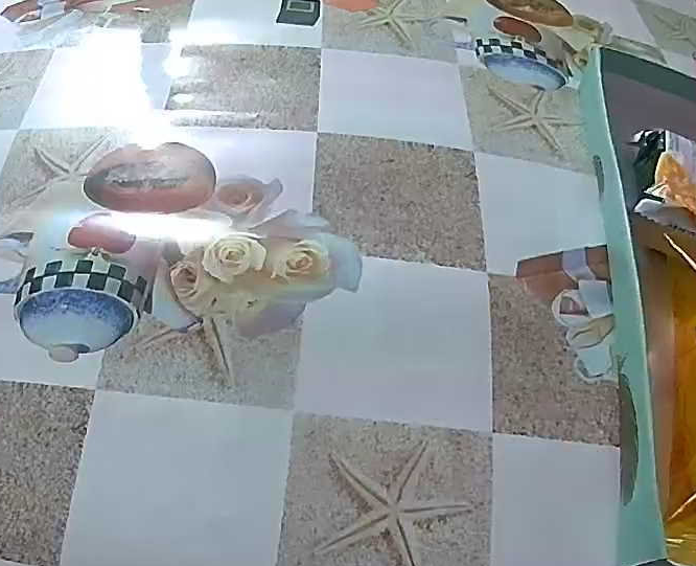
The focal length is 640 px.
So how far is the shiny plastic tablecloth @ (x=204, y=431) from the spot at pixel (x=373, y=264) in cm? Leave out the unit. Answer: 8.7
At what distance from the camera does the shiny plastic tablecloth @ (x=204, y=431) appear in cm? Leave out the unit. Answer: 19.6
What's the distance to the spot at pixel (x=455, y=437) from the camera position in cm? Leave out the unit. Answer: 20.5
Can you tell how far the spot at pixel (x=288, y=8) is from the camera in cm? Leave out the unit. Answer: 31.8
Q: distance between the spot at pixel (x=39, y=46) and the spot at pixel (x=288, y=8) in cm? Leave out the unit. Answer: 13.1
